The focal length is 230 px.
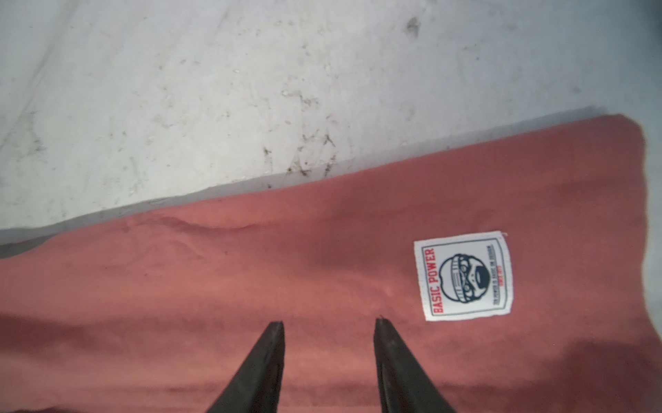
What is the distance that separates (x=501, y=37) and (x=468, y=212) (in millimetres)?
79

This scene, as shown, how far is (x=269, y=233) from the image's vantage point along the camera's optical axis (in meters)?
0.129

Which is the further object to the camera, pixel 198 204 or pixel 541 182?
pixel 198 204

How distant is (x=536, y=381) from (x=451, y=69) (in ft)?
0.486

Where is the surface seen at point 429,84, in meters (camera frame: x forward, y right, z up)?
(0.115, 0.050, 0.055)

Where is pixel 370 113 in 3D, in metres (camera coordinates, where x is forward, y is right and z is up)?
(0.120, 0.022, 0.043)

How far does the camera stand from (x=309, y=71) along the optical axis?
4.80 inches

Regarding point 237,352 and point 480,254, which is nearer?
point 480,254

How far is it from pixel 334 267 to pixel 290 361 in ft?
0.183

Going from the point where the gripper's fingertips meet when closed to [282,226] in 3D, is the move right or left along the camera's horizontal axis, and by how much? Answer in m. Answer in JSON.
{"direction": "left", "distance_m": 0.024}

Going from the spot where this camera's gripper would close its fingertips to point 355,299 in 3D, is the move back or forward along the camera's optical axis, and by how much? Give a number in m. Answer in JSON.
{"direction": "forward", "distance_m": 0.029}

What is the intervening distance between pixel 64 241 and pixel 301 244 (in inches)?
5.97

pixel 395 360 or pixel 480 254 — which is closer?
pixel 395 360

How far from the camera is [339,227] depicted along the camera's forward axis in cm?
12.3

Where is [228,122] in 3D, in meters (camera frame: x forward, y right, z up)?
(0.130, -0.056, 0.041)

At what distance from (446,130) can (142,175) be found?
17.3 cm

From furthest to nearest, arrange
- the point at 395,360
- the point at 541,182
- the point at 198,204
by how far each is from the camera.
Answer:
the point at 198,204 → the point at 541,182 → the point at 395,360

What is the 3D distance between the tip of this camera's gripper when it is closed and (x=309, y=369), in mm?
50

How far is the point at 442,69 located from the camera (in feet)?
0.373

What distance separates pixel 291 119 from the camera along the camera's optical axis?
4.93 inches

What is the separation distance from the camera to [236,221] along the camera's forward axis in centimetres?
13.0

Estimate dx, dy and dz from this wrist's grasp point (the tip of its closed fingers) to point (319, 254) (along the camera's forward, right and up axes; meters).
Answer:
(0.030, -0.004, 0.024)

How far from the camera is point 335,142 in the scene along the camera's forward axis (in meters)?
0.123

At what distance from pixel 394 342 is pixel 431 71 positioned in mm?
115

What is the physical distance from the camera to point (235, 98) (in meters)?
0.128

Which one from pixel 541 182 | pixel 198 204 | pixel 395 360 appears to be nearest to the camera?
pixel 395 360

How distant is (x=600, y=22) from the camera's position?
104mm
